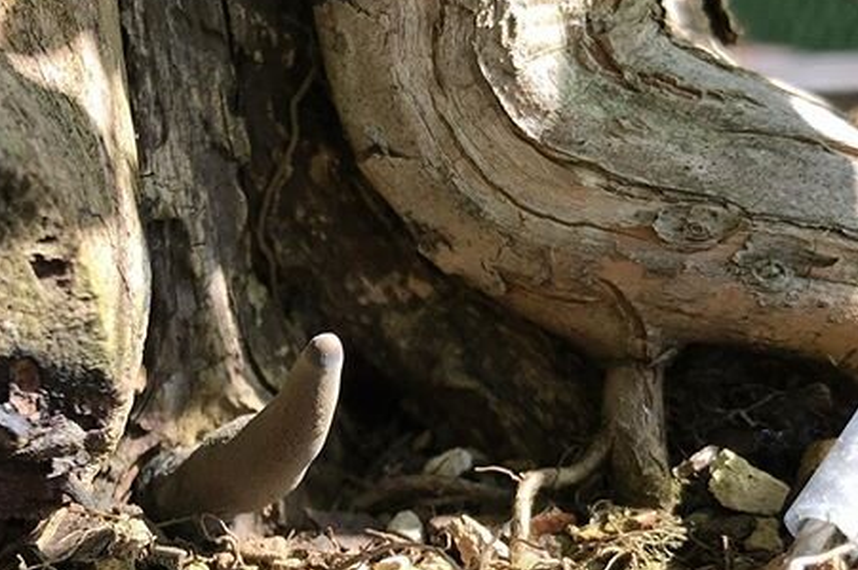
What's the curved tree root seen at (554, 481)'s width? Measure in mm. Reply in plain English. The width of the curved tree root seen at (554, 481) is 4 millimetres.
What's the distance from my viewpoint to the curved tree root seen at (554, 481)? Measure in mm. Reply in plain English. Relative to the camera, the curved tree root seen at (554, 481) sits at a depth of 334 millimetres.
